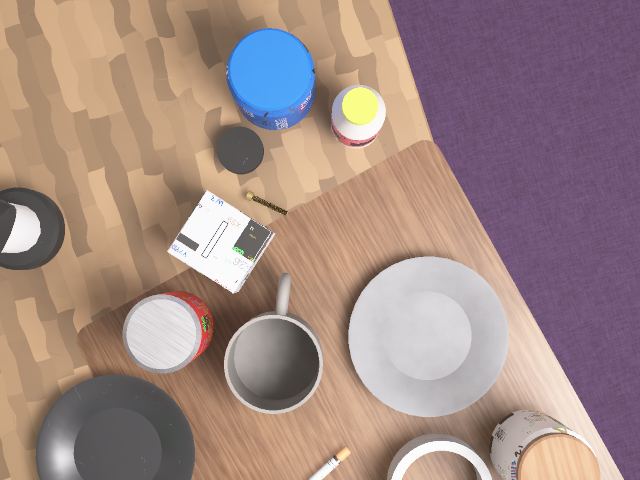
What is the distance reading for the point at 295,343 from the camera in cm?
110.0

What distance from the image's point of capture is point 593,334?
190.6 cm

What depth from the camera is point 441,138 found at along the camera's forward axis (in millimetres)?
1913

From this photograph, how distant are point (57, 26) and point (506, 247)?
3.253ft

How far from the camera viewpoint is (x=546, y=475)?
95.4cm

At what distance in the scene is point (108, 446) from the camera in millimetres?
1098

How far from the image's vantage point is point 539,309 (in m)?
1.907

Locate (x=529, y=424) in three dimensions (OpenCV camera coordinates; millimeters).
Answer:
(180, 158, 1013)

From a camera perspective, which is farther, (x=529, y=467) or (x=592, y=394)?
(x=592, y=394)

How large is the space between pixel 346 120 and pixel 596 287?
101.9 centimetres

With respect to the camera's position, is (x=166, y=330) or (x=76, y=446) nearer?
(x=166, y=330)

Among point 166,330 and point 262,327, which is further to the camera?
point 262,327

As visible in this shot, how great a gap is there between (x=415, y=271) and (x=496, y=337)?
96 mm

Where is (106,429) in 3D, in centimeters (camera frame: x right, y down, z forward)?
(-19.8, 17.6, 109.8)

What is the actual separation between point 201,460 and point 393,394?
18.9cm

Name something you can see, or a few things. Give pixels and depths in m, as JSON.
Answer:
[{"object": "can", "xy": [167, 331], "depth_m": 0.982}, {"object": "bolt", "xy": [261, 201], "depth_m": 1.100}]

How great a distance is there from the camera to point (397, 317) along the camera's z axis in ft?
3.611

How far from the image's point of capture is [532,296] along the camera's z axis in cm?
190.7
